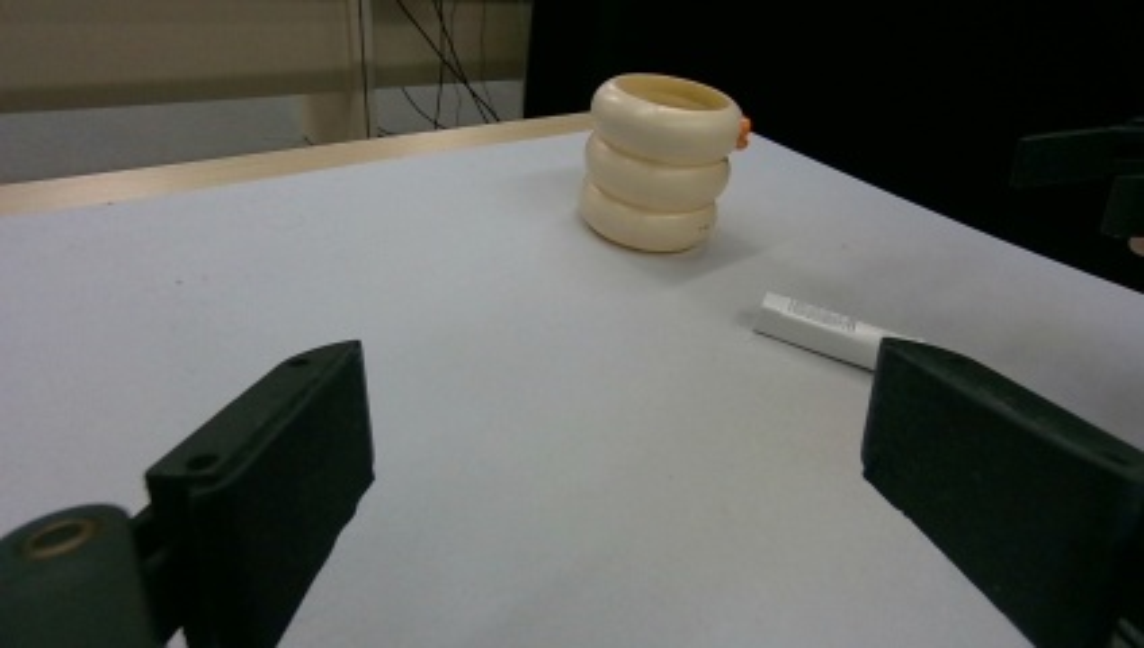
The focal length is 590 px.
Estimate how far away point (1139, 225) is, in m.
0.219
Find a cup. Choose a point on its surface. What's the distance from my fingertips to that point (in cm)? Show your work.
Where the fingertips would meet: at (621, 363), depth: about 11.4 cm
Cup: at (665, 163), depth: about 37.0 cm
Ahead = object depth - fingertip depth = 37.0 - 11.4 = 25.6 cm
Right of the fingertips: about 4.9 cm
Down from the fingertips: about -10.9 cm
Total distance = sqrt(ahead^2 + right^2 + down^2) = sqrt(25.6^2 + 4.9^2 + (-10.9)^2) = 28.3 cm
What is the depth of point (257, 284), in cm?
32.7
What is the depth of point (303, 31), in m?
1.527
